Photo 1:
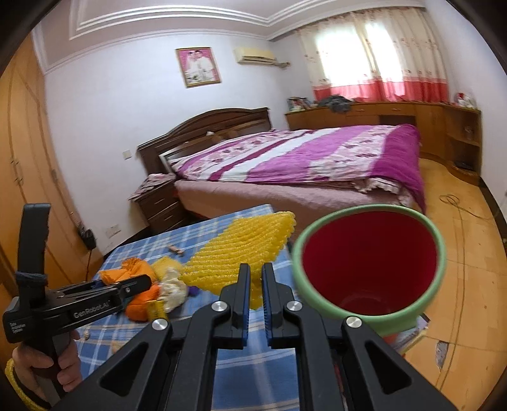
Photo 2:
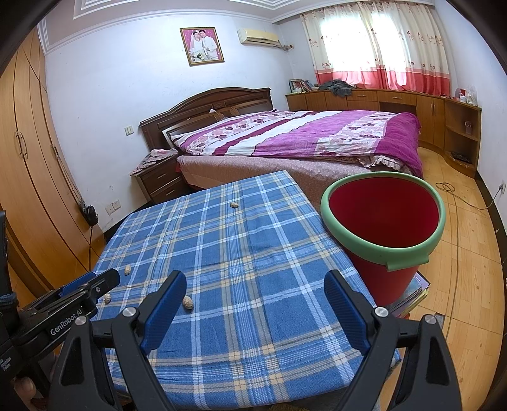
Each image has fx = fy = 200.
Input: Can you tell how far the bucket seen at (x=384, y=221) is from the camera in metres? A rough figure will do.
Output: Approximately 0.4m.
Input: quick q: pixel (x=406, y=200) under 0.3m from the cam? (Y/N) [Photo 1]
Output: N.
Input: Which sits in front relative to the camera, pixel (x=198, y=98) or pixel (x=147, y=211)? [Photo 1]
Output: Pixel (x=147, y=211).
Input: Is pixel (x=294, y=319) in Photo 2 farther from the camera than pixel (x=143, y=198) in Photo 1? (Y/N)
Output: N.
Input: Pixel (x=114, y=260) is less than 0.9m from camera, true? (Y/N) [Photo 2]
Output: Y.
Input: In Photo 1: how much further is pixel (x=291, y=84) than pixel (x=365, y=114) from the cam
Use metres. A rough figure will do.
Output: Approximately 0.9m.
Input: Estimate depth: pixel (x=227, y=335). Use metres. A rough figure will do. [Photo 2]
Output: Approximately 0.2m.
